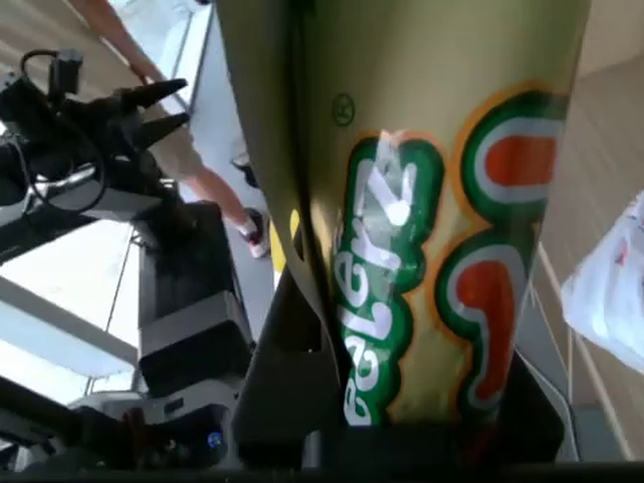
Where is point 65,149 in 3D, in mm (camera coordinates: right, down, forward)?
(-310, -111, 523)

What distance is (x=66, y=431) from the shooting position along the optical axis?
1.325ft

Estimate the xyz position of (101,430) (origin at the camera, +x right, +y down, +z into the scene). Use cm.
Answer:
(-22.1, 18.9, 43.5)

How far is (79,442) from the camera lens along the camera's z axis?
417 mm

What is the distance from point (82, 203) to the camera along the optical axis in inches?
21.79

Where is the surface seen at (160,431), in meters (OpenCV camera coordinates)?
(-0.188, 0.220, 0.506)

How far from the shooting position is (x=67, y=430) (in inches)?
15.96

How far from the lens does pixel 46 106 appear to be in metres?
0.50

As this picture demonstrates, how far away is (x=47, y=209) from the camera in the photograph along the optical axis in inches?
21.76

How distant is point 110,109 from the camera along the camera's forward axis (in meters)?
0.56

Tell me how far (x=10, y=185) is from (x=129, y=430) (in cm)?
32.4

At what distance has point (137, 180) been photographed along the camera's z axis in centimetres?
60.2

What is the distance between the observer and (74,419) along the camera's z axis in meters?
0.41
